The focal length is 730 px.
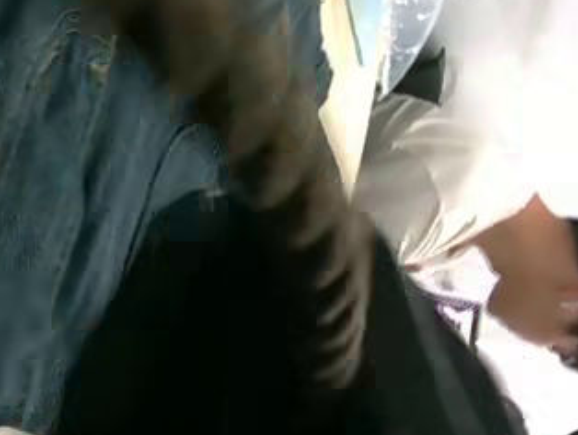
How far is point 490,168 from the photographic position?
1.078 metres

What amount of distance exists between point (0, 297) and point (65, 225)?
3.4cm

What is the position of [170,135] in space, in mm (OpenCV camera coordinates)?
(-46, -32, 275)

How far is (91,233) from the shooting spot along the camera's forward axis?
8.99 inches

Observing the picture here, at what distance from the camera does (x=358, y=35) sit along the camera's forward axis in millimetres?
627

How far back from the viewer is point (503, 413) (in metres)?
0.064

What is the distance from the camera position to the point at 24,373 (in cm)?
20.0

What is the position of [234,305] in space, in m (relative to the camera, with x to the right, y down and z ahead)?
(-0.005, 0.008, 0.067)

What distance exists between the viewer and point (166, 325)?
0.064m

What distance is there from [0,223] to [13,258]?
0.47 inches

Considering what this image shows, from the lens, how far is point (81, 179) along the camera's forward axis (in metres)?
0.219

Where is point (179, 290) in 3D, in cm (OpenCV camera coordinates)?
(-1.0, 0.7, 6.7)

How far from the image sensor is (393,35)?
2.061ft

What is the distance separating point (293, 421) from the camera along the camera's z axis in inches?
2.48
